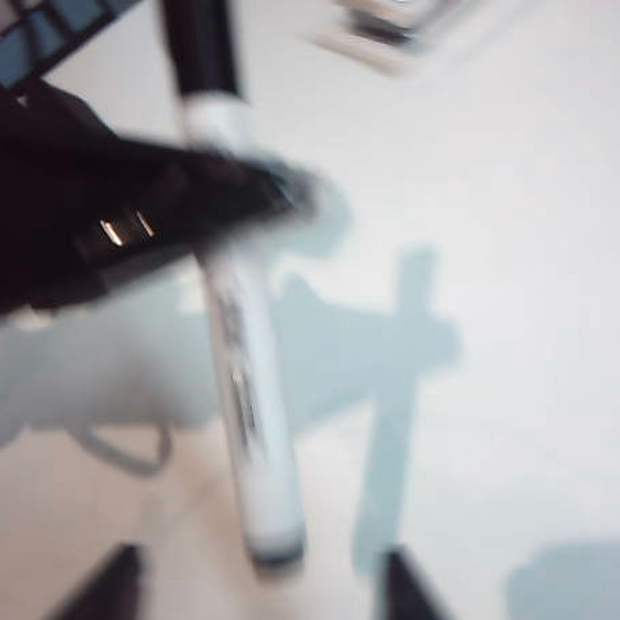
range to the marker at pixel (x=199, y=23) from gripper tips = 11.1 cm
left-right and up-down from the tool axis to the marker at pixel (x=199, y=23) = 2.0 cm to the left, 6.7 cm up
